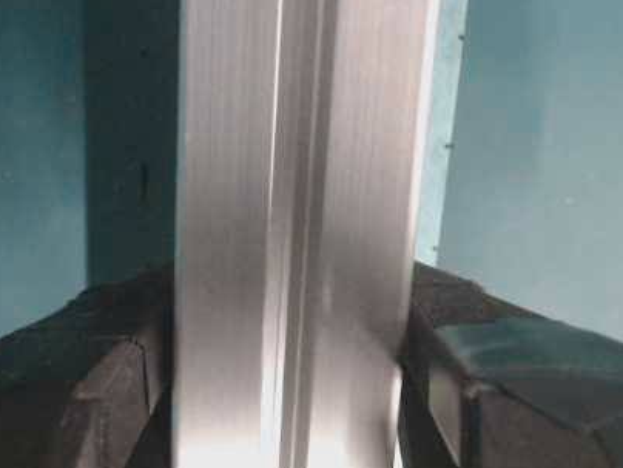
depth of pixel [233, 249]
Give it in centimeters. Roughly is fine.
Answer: 12
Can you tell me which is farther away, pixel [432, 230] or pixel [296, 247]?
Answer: pixel [432, 230]
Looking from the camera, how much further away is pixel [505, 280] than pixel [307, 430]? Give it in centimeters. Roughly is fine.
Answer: 6
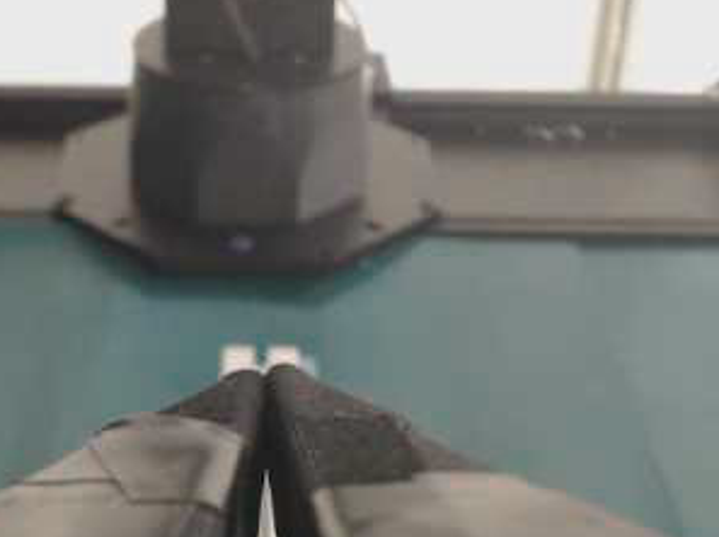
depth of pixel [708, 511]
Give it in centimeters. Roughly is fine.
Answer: 61
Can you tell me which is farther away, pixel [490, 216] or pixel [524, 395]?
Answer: pixel [490, 216]
